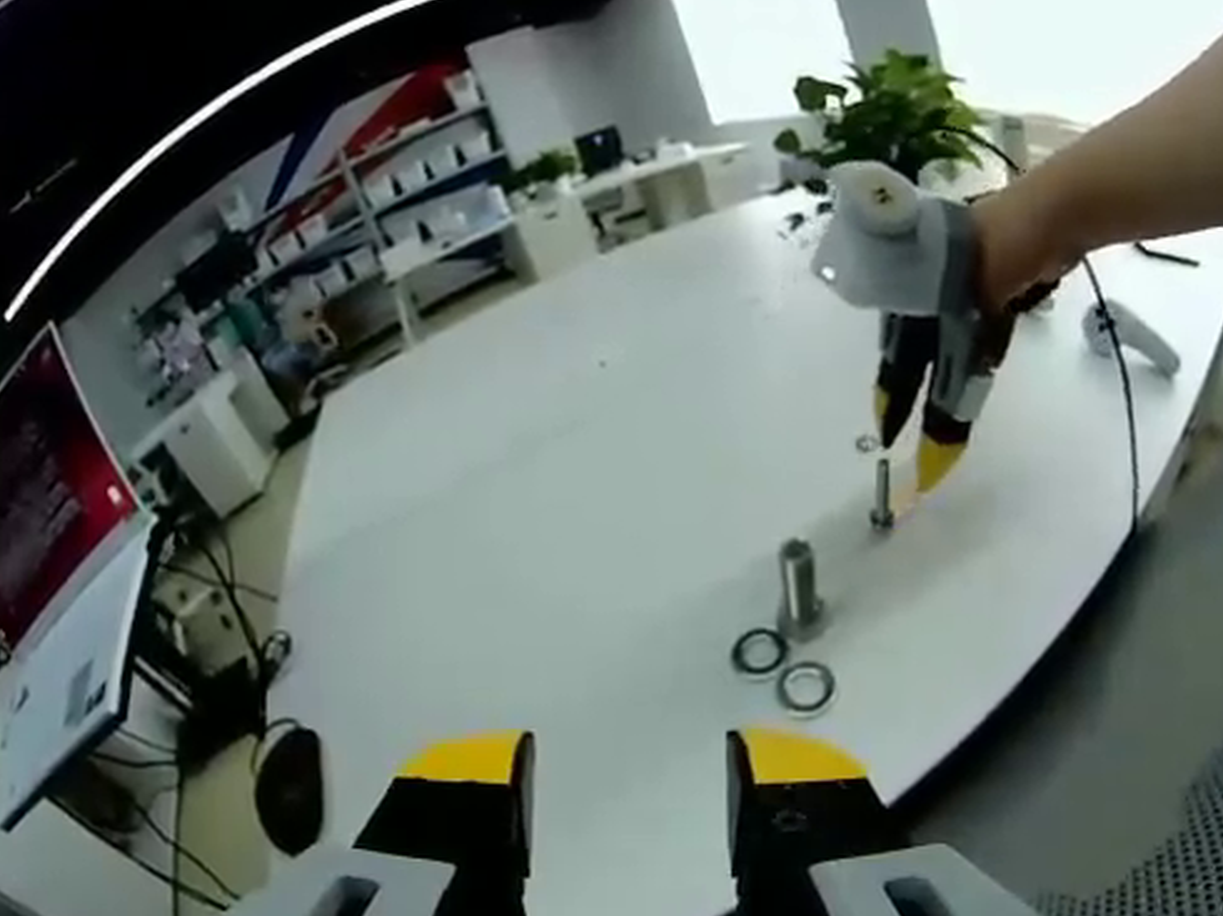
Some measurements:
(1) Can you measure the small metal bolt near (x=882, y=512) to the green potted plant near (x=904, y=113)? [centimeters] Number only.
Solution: 80.5
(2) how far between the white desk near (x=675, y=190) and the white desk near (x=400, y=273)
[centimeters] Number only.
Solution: 187.8
